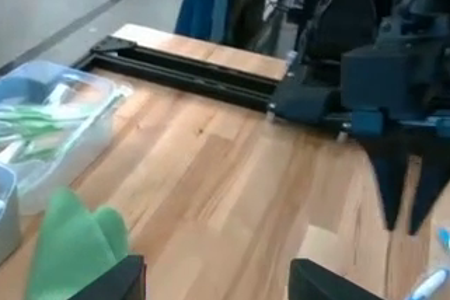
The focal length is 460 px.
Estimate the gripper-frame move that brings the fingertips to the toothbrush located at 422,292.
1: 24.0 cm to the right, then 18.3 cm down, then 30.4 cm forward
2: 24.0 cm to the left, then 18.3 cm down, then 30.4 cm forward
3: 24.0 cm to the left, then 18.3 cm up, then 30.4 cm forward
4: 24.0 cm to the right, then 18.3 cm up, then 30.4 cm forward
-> 1
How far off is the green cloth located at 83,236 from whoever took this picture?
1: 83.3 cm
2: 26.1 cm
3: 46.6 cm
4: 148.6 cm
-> 3
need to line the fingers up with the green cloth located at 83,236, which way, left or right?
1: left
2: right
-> 1
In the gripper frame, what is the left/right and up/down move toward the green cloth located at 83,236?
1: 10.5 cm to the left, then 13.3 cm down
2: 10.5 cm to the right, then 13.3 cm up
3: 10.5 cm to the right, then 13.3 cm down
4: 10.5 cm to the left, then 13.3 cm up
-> 1
